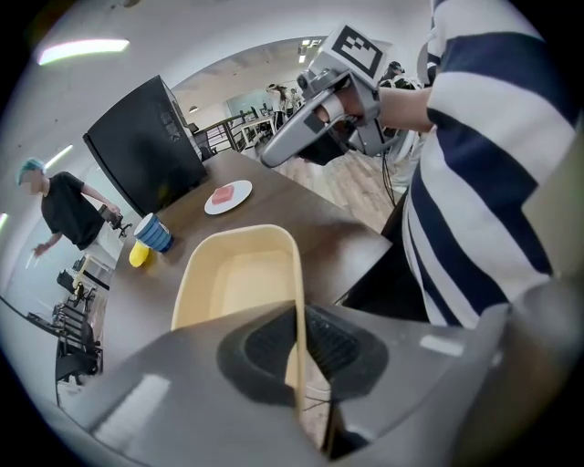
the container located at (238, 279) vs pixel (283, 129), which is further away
The container located at (238, 279).
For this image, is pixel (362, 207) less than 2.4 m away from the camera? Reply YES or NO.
YES.
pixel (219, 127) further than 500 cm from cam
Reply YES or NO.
NO.
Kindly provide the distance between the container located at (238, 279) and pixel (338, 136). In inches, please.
9.0 in.
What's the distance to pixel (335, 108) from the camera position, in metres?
0.114 m.
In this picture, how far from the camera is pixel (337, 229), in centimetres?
24.1 cm.
